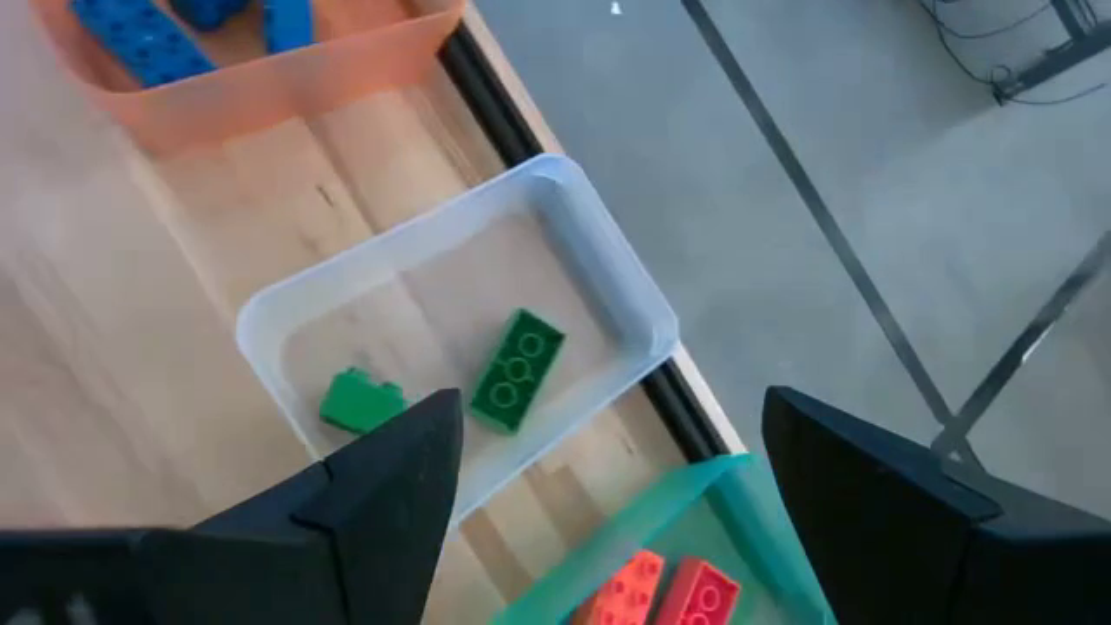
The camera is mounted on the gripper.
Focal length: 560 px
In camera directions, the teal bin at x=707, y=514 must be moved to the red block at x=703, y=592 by 1.1 cm left, 3.4 cm down and 3.4 cm back.
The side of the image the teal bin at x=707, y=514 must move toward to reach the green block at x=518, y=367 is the left.
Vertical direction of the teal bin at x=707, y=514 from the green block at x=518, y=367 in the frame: down
